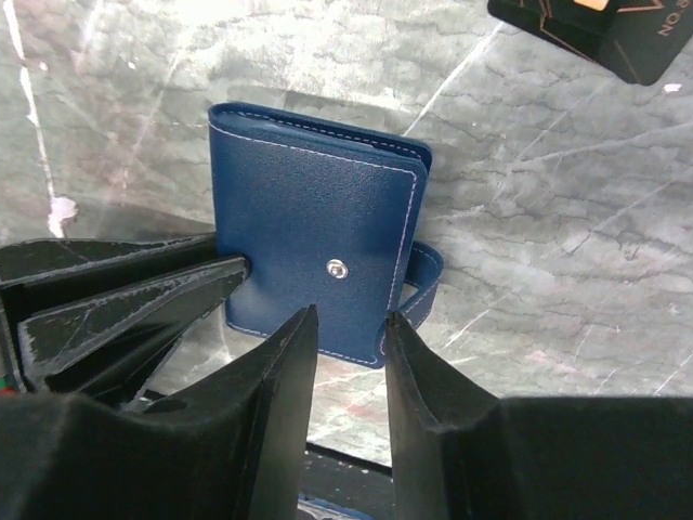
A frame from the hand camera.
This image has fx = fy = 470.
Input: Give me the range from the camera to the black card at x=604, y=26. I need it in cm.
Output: ~12.5 centimeters
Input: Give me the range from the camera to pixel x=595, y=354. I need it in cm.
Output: ~19.8 centimeters
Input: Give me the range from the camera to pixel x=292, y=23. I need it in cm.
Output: ~14.5 centimeters
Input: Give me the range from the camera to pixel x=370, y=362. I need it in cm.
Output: ~20.6 centimeters
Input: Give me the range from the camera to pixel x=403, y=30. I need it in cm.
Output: ~13.9 centimeters
